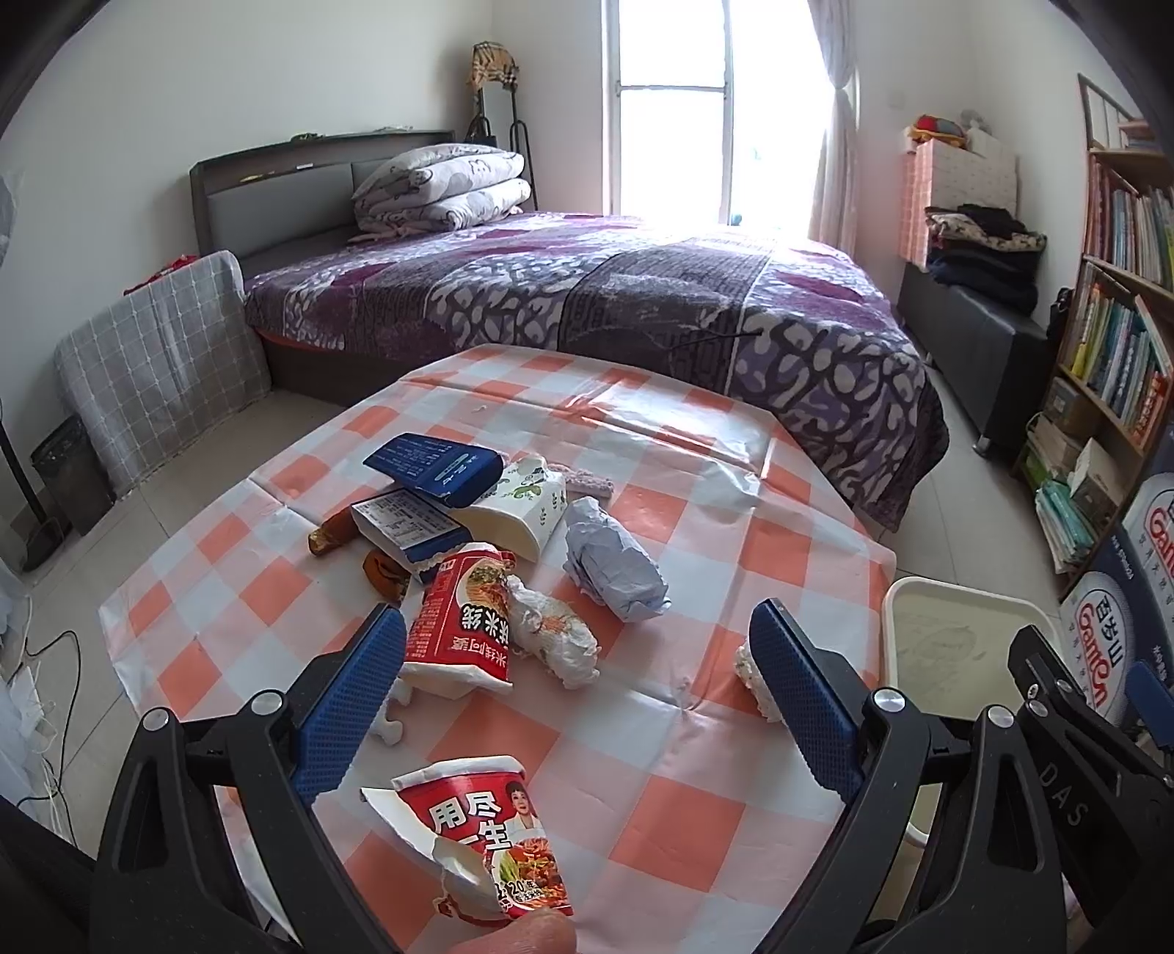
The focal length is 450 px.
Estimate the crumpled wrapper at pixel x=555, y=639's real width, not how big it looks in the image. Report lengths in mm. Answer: about 36 millimetres
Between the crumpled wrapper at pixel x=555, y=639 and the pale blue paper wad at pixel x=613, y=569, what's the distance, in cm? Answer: about 5.7 centimetres
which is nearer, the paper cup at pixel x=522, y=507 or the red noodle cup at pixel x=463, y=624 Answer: the red noodle cup
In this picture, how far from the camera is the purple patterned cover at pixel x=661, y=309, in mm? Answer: about 592 millimetres
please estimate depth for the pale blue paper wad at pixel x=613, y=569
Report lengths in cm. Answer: about 27.3 centimetres
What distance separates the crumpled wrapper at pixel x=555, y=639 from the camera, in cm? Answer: about 24.7 centimetres
